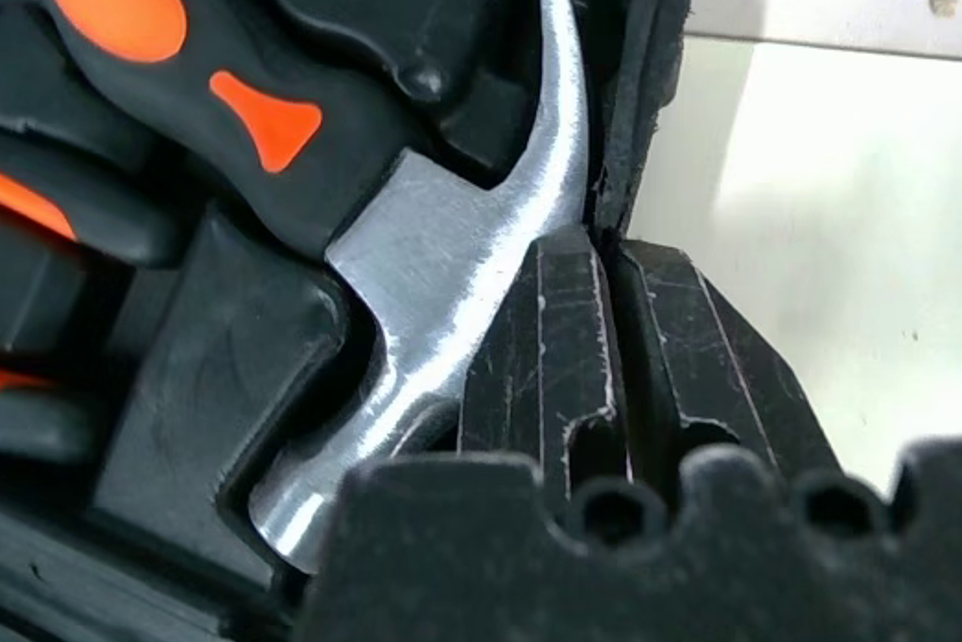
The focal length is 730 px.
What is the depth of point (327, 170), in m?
0.12
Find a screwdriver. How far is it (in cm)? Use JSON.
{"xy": [19, 416], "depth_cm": 12.3}
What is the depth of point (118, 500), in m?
0.12
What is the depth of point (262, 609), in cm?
11.0
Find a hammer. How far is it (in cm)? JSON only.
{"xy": [310, 139], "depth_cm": 11.6}
